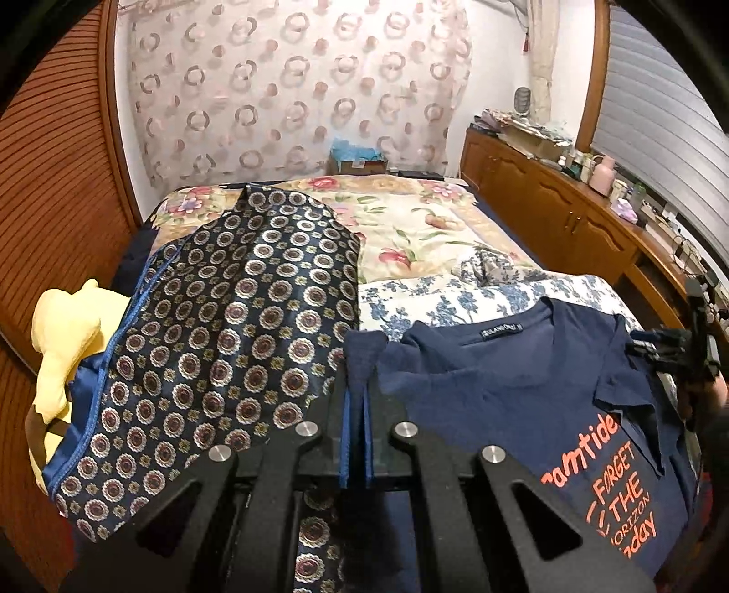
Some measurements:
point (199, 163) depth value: 1.459 m
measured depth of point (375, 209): 1.015 m
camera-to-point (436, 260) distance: 0.803 m
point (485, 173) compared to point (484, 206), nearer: Point (484, 206)
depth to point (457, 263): 0.787 m
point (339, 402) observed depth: 0.094 m
